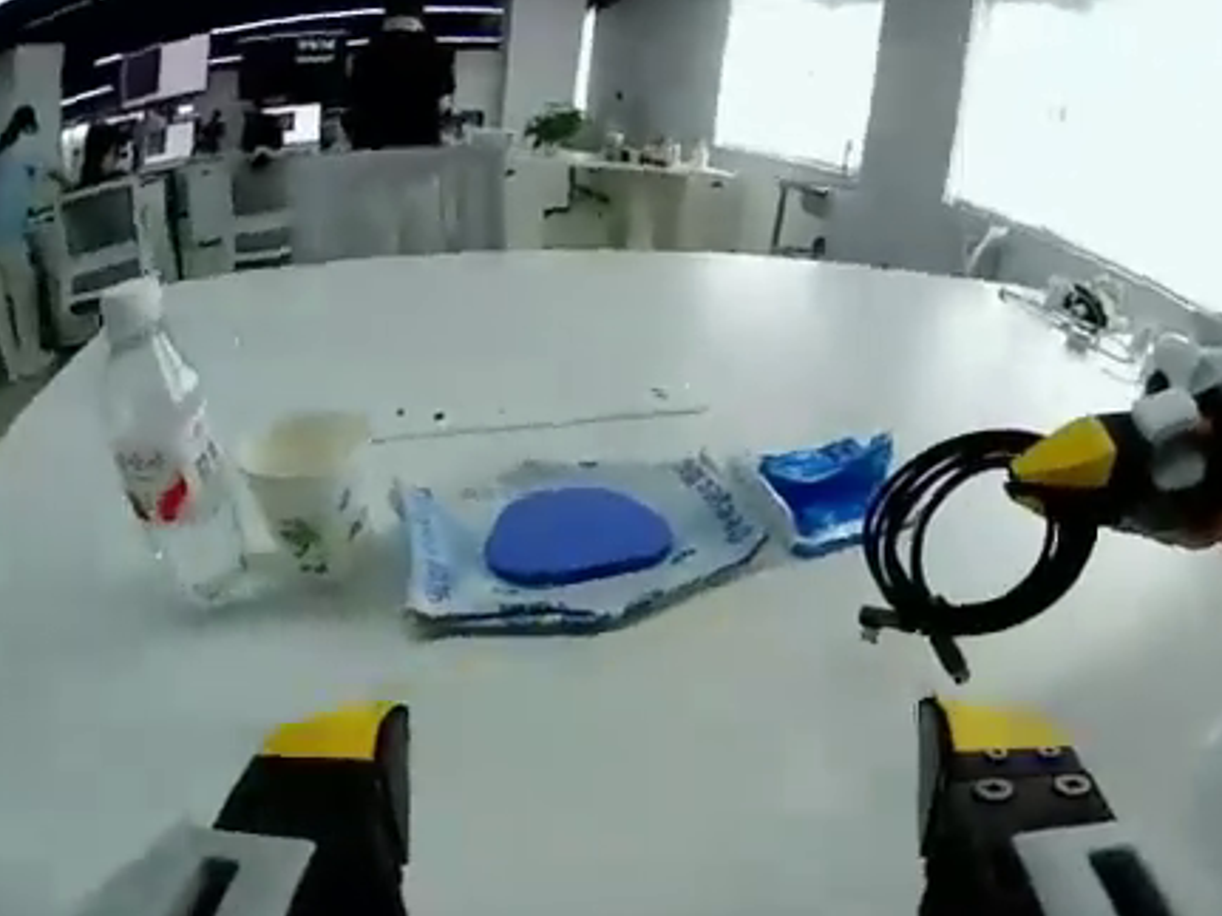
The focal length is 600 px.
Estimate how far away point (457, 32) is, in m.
4.588
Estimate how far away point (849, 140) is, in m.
2.999
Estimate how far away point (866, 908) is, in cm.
17.4
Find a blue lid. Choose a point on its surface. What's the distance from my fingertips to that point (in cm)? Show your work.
Where the fingertips would meet: pixel (652, 676), depth ≈ 12.4 cm
Blue lid: pixel (579, 540), depth ≈ 33.8 cm
Forward = object depth - fingertip depth = 33.8 - 12.4 = 21.4 cm
Right of the fingertips ≈ -4.6 cm
Down from the fingertips ≈ 0.3 cm
Total distance = √(forward² + right² + down²) = √(21.4² + (-4.6)² + 0.3²) = 21.9 cm
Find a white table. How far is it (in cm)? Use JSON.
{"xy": [645, 906], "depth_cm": 17.4}
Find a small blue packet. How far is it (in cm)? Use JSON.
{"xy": [820, 486], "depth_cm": 40.7}
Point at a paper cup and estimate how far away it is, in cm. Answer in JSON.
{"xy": [310, 497], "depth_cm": 25.1}
